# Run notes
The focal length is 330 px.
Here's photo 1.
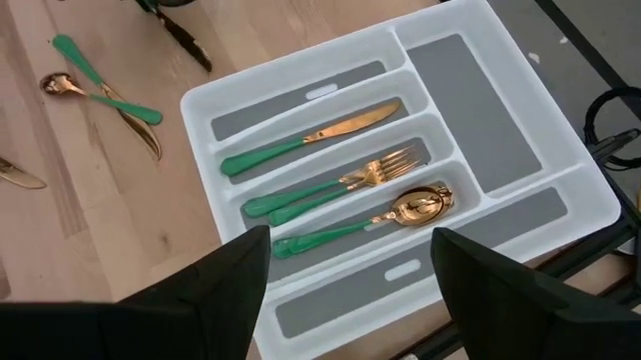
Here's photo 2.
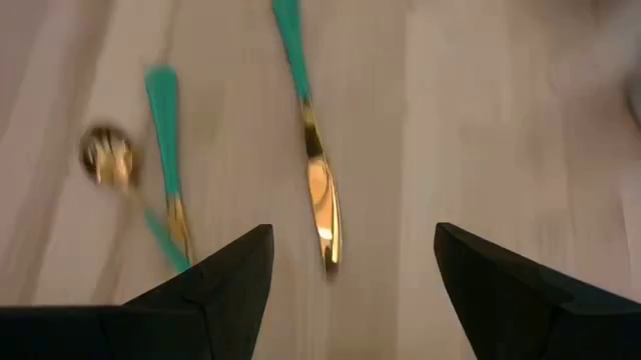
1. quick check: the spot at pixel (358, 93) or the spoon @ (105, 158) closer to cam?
Looks like the spoon @ (105, 158).
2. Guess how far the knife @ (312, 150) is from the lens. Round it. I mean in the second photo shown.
24 cm or so.
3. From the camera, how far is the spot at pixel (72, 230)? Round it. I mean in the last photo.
Its depth is about 21 cm.
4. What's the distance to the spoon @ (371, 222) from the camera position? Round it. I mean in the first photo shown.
36 cm.
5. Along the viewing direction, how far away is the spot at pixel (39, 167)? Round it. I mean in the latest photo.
It's 22 cm away.
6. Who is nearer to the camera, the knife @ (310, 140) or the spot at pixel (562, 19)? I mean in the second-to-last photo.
That's the knife @ (310, 140).
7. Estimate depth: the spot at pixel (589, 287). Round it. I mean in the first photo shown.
Looks like 35 cm.
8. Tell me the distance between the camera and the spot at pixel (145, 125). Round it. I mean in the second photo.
Maybe 23 cm.
